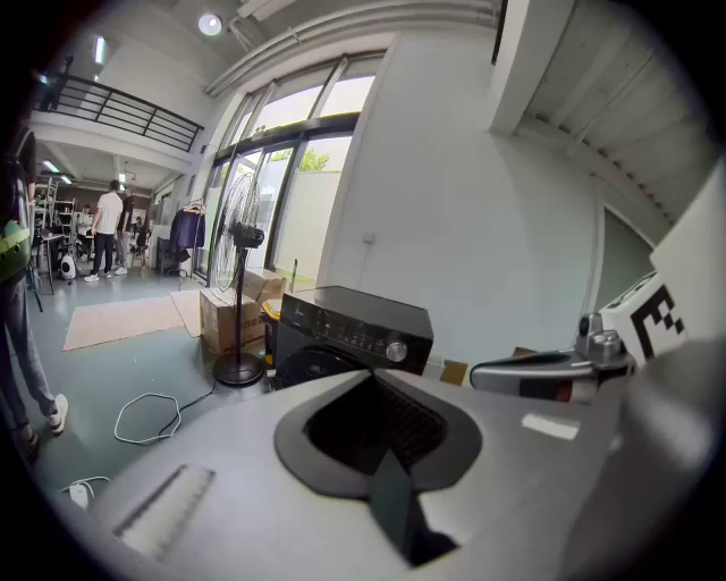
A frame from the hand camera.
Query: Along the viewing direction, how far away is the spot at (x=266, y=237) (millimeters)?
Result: ~2014 millimeters
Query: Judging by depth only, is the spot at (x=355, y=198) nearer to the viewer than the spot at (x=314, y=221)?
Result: yes
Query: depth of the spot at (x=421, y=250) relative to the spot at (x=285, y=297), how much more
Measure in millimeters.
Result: ~532 millimeters
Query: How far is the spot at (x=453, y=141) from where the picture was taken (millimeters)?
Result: ~1024 millimeters
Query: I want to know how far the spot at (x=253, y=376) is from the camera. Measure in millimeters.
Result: ~1061 millimeters
